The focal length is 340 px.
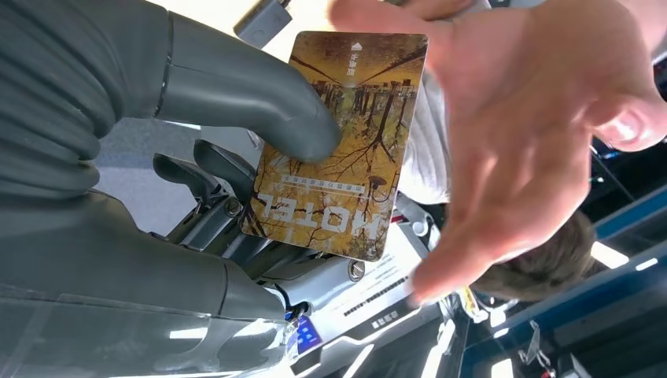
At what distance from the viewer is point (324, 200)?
12.2 centimetres

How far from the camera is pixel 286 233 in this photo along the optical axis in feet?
0.41

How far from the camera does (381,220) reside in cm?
11.5

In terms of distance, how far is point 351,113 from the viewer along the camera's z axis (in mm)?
121

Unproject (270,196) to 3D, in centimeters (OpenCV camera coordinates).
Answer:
(-2.3, 0.1, 12.9)

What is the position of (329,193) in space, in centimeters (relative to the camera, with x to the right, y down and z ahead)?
(-0.1, 0.0, 12.1)

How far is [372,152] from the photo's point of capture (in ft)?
0.39

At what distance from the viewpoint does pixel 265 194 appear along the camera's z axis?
13.0 centimetres

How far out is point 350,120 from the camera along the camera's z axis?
0.12 m

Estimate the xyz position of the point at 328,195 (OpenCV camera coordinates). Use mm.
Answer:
(-1, 1, 121)

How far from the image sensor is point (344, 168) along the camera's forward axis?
0.12 meters

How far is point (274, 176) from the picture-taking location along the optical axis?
0.425 feet
